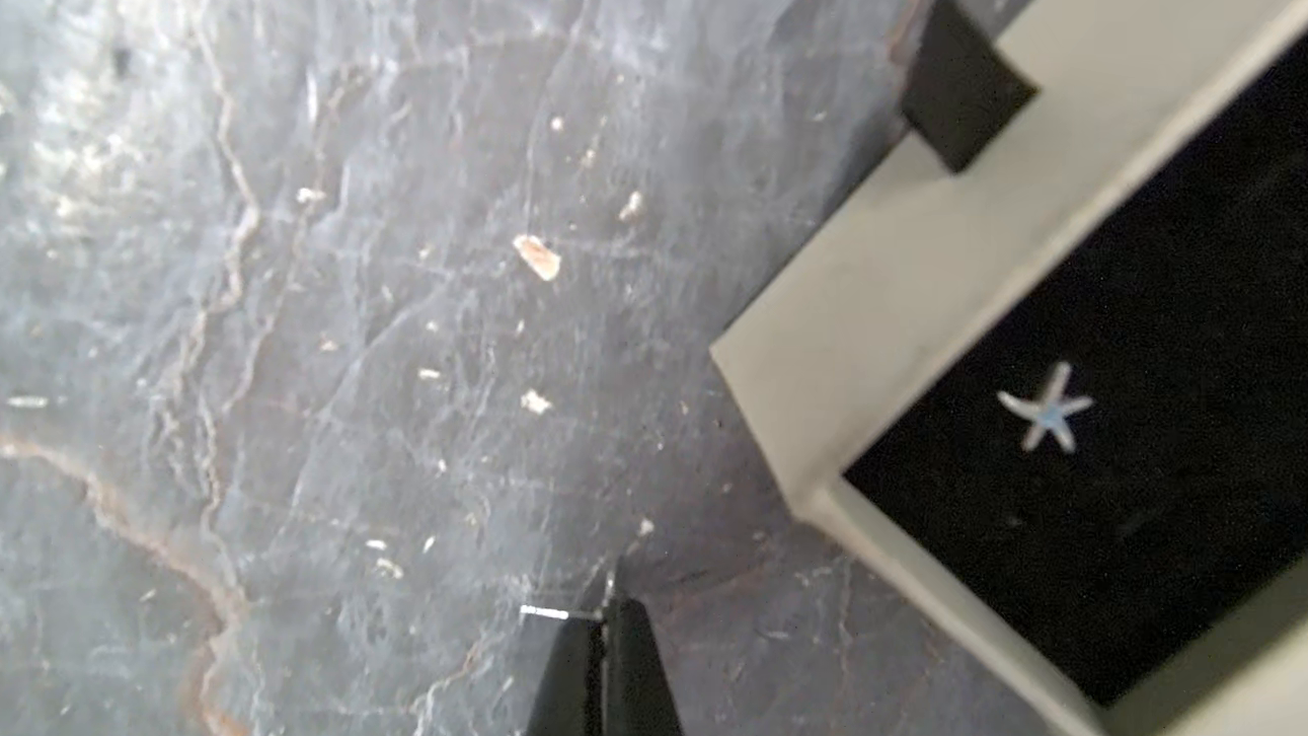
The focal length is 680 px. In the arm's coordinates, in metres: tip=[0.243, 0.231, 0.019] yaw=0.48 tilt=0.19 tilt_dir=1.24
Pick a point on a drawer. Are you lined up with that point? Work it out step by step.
Drawer: at (899, 287)
Spot straight below the gripper: (588, 617)
Offset right in the image ≈ 0.026 m
Offset up in the image ≈ 0.058 m
Image right, in the arm's axes = (cos(yaw), sin(yaw)) = (cos(0.48), sin(0.48)) = (0.887, 0.462)
Image up, in the arm's axes = (-sin(yaw), cos(yaw)) = (-0.462, 0.887)
Move = offset right × image right + offset up × image up = 0.026 × (0.887, 0.462) + 0.058 × (-0.462, 0.887) = (-0.004, 0.063) m
Target = tip + move = (0.243, 0.231) + (-0.004, 0.063) = (0.239, 0.294) m
Length of the move = √((-0.004)² + 0.063²) = 0.063 m
Lined up (within 0.02 m)? 0.063 ≥ 0.02, so no
